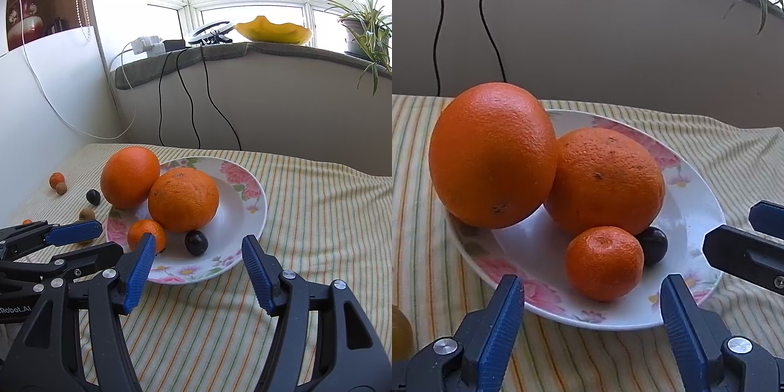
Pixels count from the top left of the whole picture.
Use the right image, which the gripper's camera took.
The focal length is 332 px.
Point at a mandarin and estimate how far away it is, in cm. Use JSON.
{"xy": [604, 263], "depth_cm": 14.6}
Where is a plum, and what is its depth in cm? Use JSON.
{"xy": [655, 245], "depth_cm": 19.0}
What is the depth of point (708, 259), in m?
0.135
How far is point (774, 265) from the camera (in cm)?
11.0
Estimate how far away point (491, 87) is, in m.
0.145
